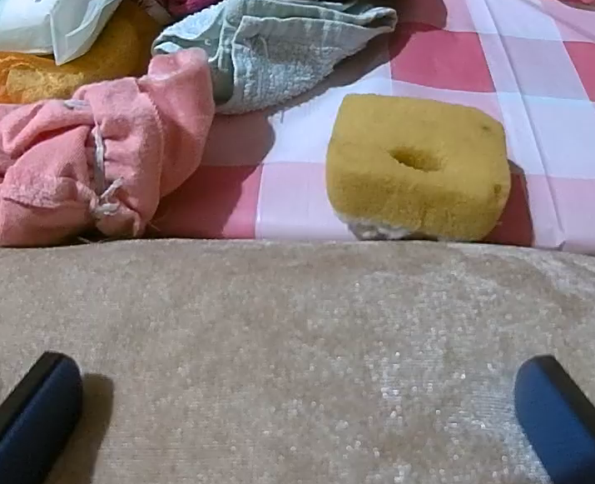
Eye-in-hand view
Estimate the camera's range to the point at (x=246, y=283). (in mm)
=> Looking through the camera, the point at (x=246, y=283) is about 138 mm away.
Does the point at (x=189, y=71) fall at a range of less than 340 mm from the camera?
=> yes
Figure out whether the point at (x=417, y=236) or the point at (x=382, y=253) is nearer the camera.
=> Comparing the point at (x=382, y=253) and the point at (x=417, y=236), the smaller distance from the camera belongs to the point at (x=382, y=253).
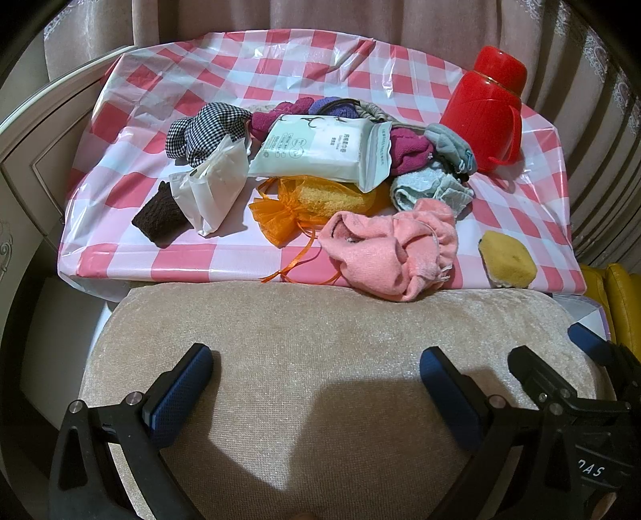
Estimate the camera's range to the point at (x=216, y=199). (in mm)
=> Looking through the camera, the point at (x=216, y=199) is about 188 mm away.
Does the point at (x=349, y=213) fall at a range of less than 81 mm from the camera?
=> no
Figure out whether the point at (x=219, y=384) or the point at (x=525, y=287) is nearer the camera.
=> Comparing the point at (x=525, y=287) and the point at (x=219, y=384), the smaller distance from the camera belongs to the point at (x=219, y=384).
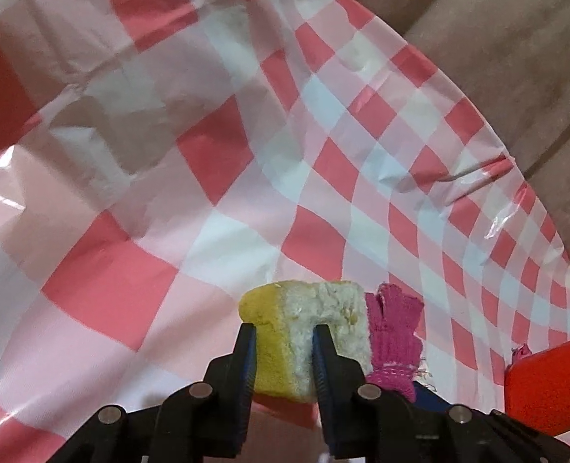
Estimate the camera's range to the point at (x=118, y=190). (in mm)
=> Looking through the camera, the point at (x=118, y=190) is about 138 mm away.
Does the point at (x=364, y=160) fall at a range of less than 200 mm from the camera?
=> no
Figure out whether the point at (x=225, y=129) or the point at (x=173, y=119) is nearer the camera.
=> Comparing the point at (x=173, y=119) and the point at (x=225, y=129), the smaller distance from the camera belongs to the point at (x=173, y=119).
